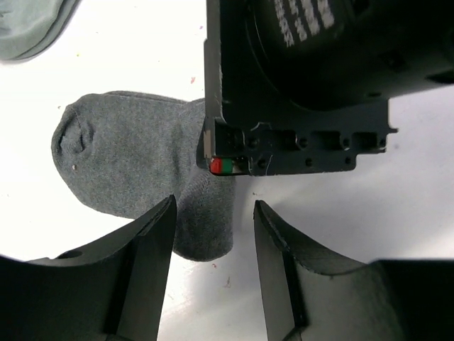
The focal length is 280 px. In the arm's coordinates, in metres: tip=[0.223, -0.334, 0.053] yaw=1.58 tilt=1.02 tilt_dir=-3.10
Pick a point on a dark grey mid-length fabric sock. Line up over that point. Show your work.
Dark grey mid-length fabric sock: at (123, 145)
Spot straight below the gripper: (216, 205)
Error right in the image ≈ -0.069 m
Error up in the image ≈ 0.041 m
Image right, in the arm's axes = (cos(yaw), sin(yaw)) = (cos(1.58), sin(1.58)) = (-0.009, 1.000)
Image up, in the arm's axes = (-sin(yaw), cos(yaw)) = (-1.000, -0.009)
Move = error right × image right + error up × image up = -0.069 × (-0.009, 1.000) + 0.041 × (-1.000, -0.009) = (-0.040, -0.069) m
New position = tip + move = (0.223, -0.334) + (-0.040, -0.069) = (0.183, -0.403) m
Length of the move = √((-0.040)² + (-0.069)²) = 0.080 m
Lined up already (within 0.02 m)? 0.080 ≥ 0.02, so no
